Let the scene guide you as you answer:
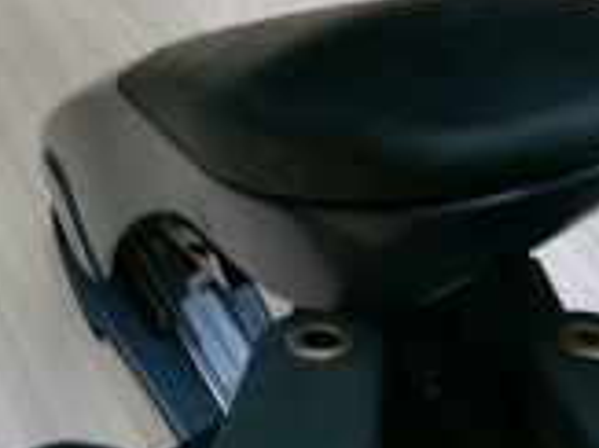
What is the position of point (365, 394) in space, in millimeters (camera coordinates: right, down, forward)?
(6, 14, 67)

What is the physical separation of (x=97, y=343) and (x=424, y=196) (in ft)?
0.707

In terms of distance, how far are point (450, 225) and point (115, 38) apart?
0.991ft

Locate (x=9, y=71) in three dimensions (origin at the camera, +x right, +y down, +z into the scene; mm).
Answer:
(-120, -64, 332)

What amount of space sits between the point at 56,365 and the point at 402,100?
0.216m

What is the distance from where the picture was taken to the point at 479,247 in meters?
0.069

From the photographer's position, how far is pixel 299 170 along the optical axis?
2.99 inches

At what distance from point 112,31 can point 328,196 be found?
0.971 ft

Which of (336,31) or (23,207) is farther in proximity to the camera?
(23,207)

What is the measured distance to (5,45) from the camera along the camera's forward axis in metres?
0.340

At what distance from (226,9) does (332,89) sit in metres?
0.295

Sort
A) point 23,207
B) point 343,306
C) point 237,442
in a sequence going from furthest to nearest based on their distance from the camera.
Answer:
point 23,207
point 343,306
point 237,442

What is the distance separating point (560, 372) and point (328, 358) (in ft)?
0.066

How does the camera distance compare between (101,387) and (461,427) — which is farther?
(101,387)

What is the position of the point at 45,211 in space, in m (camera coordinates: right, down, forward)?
(-0.091, -0.005, 0.293)

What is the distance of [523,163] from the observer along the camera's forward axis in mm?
65

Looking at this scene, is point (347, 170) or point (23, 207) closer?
point (347, 170)

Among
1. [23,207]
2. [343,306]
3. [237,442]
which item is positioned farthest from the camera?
[23,207]

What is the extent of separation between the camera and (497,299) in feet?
0.258

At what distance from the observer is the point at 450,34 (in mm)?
74

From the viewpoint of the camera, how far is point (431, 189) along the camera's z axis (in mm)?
67

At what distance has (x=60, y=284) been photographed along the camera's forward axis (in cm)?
27.7

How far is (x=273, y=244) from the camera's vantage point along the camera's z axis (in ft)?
0.279
